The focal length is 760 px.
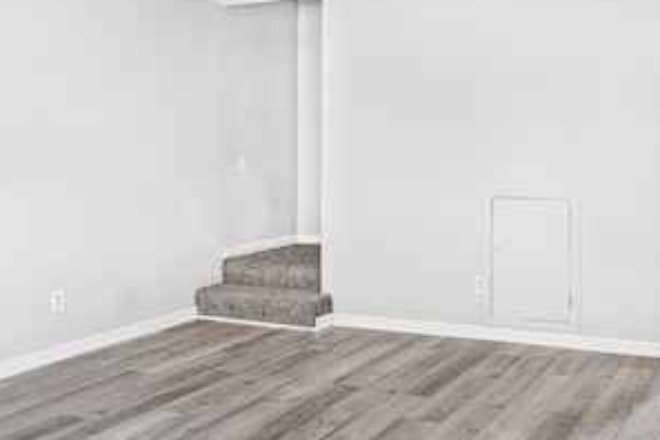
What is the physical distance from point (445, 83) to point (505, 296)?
4.98ft

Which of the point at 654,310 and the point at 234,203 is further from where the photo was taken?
the point at 234,203

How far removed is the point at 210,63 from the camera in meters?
6.04

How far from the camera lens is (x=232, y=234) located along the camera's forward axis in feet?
21.2

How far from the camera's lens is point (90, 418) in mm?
4140

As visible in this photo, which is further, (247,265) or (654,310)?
(247,265)

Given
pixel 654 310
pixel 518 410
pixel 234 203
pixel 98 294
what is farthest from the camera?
pixel 234 203

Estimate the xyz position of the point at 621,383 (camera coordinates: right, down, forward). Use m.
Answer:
(1.62, 0.92, 4.12)

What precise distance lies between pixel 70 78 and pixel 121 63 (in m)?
0.41

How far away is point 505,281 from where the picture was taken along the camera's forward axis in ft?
16.6

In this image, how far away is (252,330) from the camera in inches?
226

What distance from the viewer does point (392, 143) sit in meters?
5.42

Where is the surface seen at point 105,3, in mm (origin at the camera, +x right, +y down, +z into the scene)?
(-1445, -1439, 5233)

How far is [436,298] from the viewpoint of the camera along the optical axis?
5.36 meters

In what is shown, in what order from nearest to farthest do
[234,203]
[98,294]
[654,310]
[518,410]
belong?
1. [518,410]
2. [654,310]
3. [98,294]
4. [234,203]

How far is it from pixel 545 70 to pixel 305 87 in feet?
8.90

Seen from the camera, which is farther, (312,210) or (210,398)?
(312,210)

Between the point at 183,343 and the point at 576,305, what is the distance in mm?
2632

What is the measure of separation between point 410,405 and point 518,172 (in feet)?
5.79

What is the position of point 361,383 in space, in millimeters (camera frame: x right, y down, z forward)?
(196, 907, 4427)

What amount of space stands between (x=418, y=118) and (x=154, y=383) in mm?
2335

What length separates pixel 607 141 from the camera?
180 inches

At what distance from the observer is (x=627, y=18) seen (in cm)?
442
